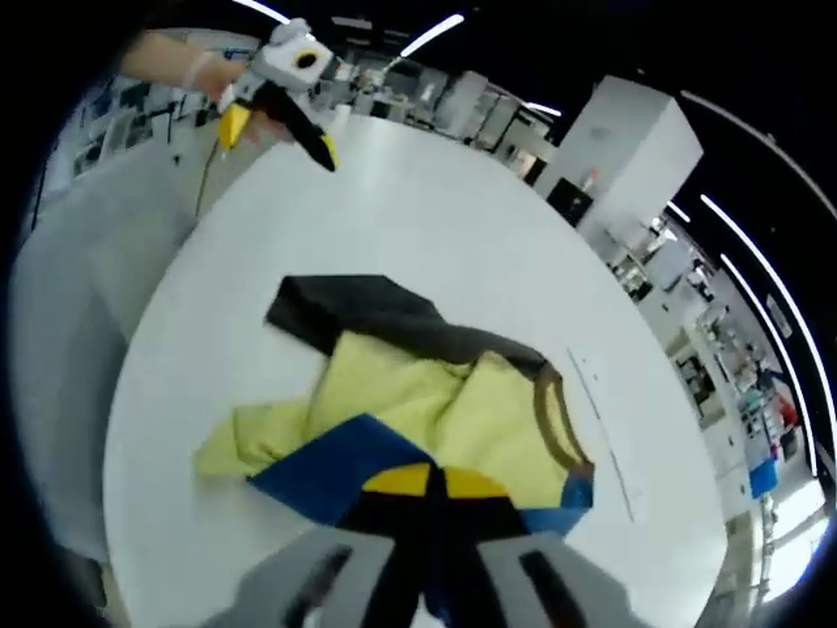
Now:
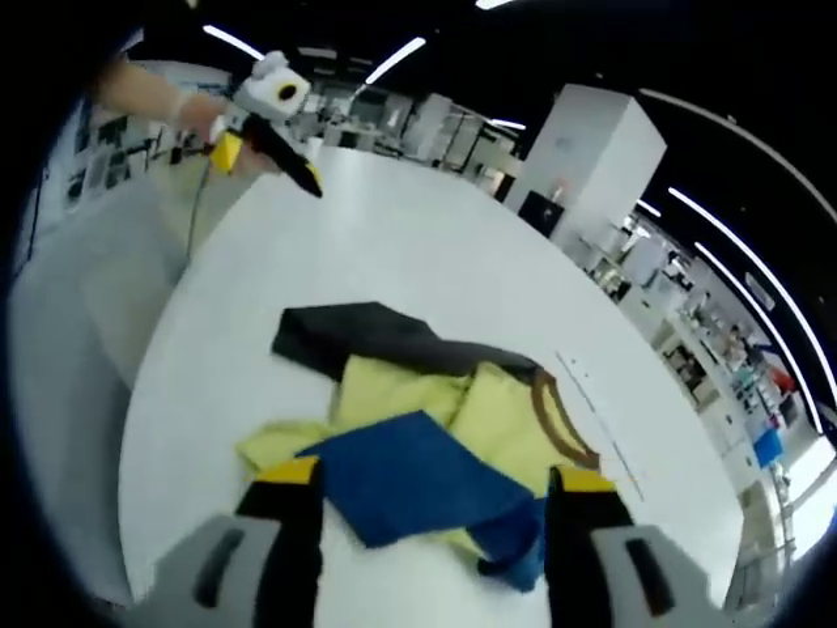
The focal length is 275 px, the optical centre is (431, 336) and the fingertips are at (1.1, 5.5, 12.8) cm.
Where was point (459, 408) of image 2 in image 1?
[453, 399]
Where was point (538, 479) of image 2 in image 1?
[526, 485]
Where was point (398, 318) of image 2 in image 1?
[403, 295]
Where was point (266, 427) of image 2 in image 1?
[235, 412]
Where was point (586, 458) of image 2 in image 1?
[580, 467]
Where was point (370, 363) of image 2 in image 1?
[365, 341]
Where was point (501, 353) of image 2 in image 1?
[508, 344]
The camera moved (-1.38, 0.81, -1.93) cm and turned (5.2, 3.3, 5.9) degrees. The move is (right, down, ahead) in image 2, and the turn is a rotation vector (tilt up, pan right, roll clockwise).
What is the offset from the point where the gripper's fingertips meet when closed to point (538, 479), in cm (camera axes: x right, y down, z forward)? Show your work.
Same point in image 1: (526, 485)
Lens distortion: too large to triangulate
Depth ≈ 24.0 cm
Right of the camera ≈ 11.0 cm
Down from the camera ≈ 14.8 cm
From the fingertips = (right, down, depth) − fingertips = (11.0, 14.8, 24.0) − (1.1, 5.5, 12.8) = (9.9, 9.3, 11.2) cm
Between the fingers? no
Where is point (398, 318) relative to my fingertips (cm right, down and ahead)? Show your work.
Same point in image 1: (403, 295)
Lens distortion: small
Corrected for the turn = (403, 295) rotated by (-5.2, -3.3, -5.9) degrees = (384, 324)
Disparity in x = 384 − 398 = -14 px
Pixels from centre = 384 − 431 = -47 px
Depth = (focal length × move right − pixels from centre × move ahead) / disparity = (275 × (-1.38) − (-47) × (-1.93)) / (-14) = (-379.5 − 90.71) / (-14) = -470.21 / (-14) = 33.6 cm
Right of the camera = (x − centre x) × depth / focal length = (398 − 431) × 33.6 / 275 = -4.0 cm
Down from the camera = (y − centre y) × depth / focal length = (318 − 336) × 33.6 / 275 = -2.2 cm
From the fingertips = (right, down, depth) − fingertips = (-4.0, -2.2, 33.6) − (1.1, 5.5, 12.8) = (-5.1, -7.7, 20.8) cm
Between the fingers? no
